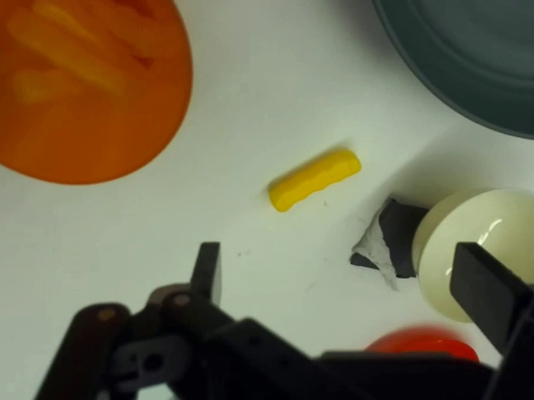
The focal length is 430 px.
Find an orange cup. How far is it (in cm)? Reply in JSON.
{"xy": [73, 155], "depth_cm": 15.2}
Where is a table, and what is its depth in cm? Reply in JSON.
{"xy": [20, 252], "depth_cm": 24.7}
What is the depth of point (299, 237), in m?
0.268
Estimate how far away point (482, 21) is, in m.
0.207
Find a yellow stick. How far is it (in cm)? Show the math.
Pixel: (315, 180)
Edges: (270, 201), (355, 155)
Size in pixels = sqrt((355 - 270)^2 + (201 - 155)^2) = 97 px
True size: about 5.3 cm
Distance = focal length * true size / size in pixels = 430 * 5.3 / 97 = 23.5 cm
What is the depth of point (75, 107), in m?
0.165
